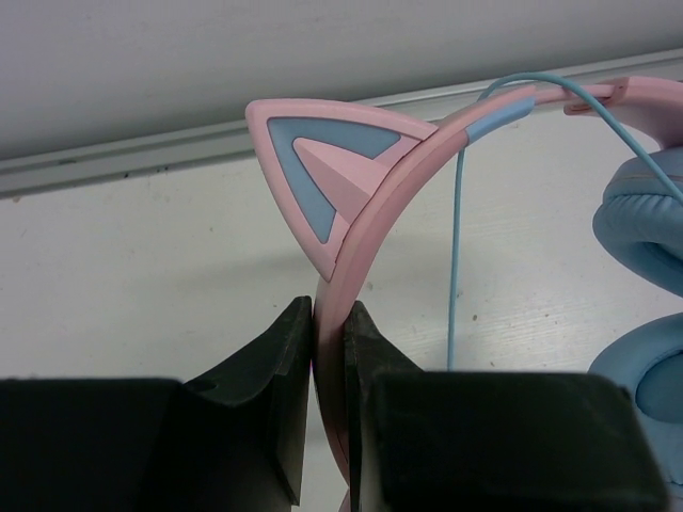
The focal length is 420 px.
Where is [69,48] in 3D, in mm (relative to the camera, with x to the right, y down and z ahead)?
(-244, -185, 368)

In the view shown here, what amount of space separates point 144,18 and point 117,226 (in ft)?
0.699

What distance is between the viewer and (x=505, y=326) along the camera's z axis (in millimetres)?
404

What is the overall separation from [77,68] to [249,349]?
16.71 inches

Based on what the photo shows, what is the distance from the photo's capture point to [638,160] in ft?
0.491

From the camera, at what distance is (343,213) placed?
0.118 m

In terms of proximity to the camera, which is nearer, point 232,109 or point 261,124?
point 261,124

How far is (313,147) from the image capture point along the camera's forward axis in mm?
114

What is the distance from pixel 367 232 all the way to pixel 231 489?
0.248ft

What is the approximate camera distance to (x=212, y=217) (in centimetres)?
45.0

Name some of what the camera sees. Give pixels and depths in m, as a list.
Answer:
- ear cups [646,228]: 0.145 m
- headband [358,251]: 0.118 m

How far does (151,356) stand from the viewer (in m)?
0.419

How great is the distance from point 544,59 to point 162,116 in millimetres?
446

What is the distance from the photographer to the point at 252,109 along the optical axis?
0.111 metres

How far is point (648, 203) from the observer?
14.3 cm

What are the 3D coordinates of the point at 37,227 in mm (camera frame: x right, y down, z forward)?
(-342, -31, 460)

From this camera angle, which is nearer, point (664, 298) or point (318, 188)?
point (318, 188)

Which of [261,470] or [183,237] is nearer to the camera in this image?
[261,470]
